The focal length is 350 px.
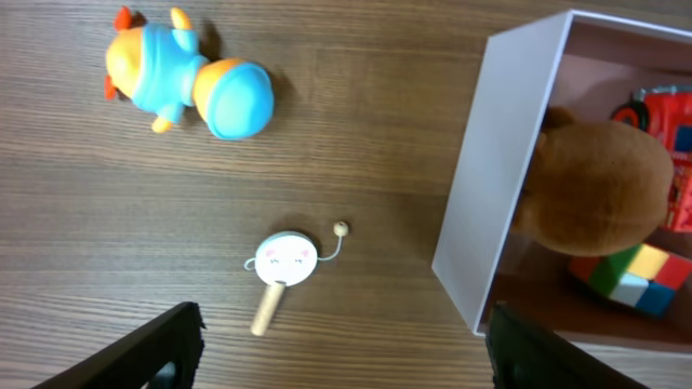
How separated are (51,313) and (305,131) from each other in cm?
27.7

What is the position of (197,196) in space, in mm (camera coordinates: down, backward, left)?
(1, -281, 120)

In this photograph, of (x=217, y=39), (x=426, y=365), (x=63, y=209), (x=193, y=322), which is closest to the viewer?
(x=193, y=322)

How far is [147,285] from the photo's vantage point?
11.88 inches

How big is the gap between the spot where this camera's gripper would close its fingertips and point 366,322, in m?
0.243

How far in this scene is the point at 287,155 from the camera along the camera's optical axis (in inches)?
10.86

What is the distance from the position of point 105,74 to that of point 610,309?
43.1cm

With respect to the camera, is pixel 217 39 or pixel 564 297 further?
pixel 564 297

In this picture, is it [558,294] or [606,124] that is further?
[558,294]

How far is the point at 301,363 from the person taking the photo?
13.09 inches

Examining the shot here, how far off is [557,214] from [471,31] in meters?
0.143

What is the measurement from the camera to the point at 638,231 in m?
0.211

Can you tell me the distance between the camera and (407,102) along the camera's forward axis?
0.269m

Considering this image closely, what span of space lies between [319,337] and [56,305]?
23.2cm

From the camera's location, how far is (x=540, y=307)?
267 millimetres

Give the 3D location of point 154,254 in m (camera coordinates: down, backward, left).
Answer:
(0.050, -0.294, 0.162)

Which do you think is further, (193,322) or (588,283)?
(588,283)

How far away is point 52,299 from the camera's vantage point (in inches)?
11.85

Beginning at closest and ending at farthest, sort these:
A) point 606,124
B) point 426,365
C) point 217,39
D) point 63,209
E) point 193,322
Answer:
1. point 193,322
2. point 606,124
3. point 217,39
4. point 63,209
5. point 426,365

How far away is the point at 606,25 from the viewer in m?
0.182

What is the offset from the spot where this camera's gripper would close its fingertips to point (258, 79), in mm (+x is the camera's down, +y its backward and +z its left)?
(-108, -129, 55)

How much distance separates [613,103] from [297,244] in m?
0.274

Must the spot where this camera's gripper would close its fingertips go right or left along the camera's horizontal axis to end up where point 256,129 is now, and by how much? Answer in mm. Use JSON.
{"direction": "left", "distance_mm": 60}

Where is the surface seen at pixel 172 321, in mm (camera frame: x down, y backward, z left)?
(29, -81, 40)

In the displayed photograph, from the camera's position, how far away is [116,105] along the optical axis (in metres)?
0.259

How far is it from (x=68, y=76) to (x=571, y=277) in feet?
1.450

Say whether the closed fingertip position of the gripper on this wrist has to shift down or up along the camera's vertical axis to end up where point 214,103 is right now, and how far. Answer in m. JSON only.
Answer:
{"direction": "up", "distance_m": 0.090}
